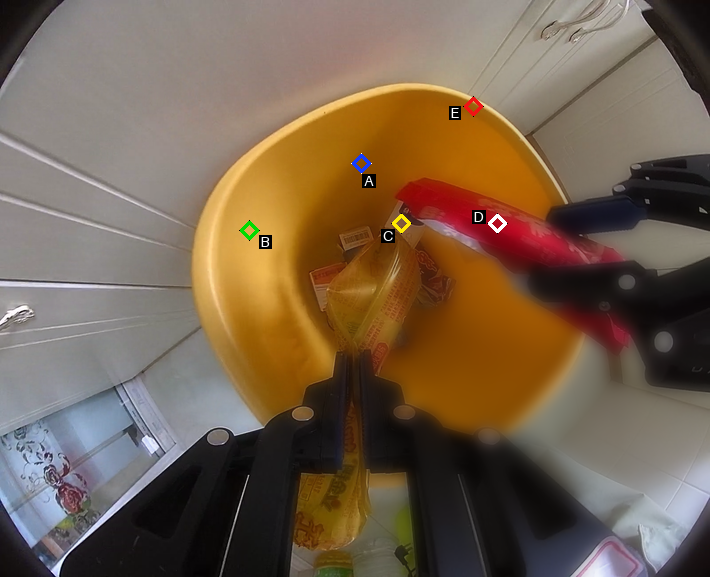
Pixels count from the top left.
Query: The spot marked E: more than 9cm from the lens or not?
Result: Yes
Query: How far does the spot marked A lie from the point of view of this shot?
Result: 20.2cm
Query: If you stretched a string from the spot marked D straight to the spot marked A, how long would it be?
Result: 13.1cm
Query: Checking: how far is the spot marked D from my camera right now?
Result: 11.0cm
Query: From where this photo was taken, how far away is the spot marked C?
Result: 26.2cm
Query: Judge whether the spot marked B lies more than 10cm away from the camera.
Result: Yes
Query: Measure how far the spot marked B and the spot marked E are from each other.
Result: 16.6cm
